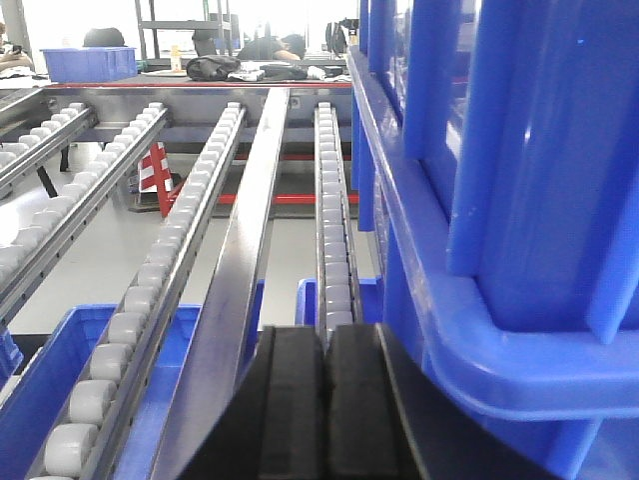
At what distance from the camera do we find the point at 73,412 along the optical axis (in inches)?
13.23

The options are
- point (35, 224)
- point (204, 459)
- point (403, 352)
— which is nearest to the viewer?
point (204, 459)

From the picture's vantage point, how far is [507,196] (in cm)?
15.9

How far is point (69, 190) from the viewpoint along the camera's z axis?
630mm

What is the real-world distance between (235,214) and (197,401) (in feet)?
0.890

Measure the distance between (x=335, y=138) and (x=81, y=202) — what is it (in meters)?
0.391

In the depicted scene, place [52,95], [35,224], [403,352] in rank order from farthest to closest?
[52,95], [35,224], [403,352]

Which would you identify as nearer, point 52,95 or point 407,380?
point 407,380

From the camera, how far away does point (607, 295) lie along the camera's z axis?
5.81 inches

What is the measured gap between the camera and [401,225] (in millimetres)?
225

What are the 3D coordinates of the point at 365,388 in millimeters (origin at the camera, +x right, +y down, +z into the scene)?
(9, 30, 90)

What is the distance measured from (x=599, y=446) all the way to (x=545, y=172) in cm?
10.8

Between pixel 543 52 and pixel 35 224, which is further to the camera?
pixel 35 224

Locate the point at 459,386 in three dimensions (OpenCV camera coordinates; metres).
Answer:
(0.042, 0.048, 0.147)

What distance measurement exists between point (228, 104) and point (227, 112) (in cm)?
4.4

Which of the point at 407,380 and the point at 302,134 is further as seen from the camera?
the point at 302,134

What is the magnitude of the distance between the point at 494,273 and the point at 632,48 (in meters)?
0.075

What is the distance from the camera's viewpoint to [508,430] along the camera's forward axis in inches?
7.64

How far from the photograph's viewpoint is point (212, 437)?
0.248 ft

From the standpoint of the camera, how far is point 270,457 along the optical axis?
0.072m

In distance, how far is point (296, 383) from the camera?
92 millimetres

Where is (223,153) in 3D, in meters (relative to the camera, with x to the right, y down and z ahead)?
(-0.144, -0.105, 0.745)

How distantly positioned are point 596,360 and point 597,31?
3.57 inches
